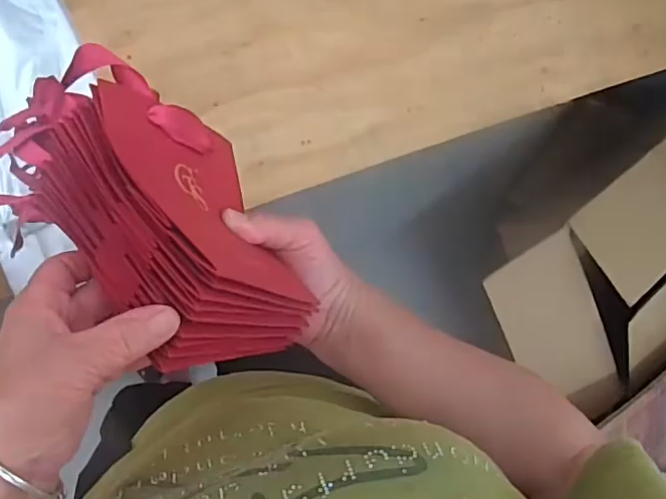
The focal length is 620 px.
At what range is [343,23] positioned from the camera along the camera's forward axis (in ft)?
2.62

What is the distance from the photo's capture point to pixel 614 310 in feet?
3.28

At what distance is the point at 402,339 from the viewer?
40.0 centimetres

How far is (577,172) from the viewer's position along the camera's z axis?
1449 mm

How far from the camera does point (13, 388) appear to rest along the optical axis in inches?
9.51

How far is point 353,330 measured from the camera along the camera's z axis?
411mm

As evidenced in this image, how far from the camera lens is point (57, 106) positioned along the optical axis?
0.32m

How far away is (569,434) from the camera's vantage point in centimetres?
35.9

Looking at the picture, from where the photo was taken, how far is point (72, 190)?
306 mm
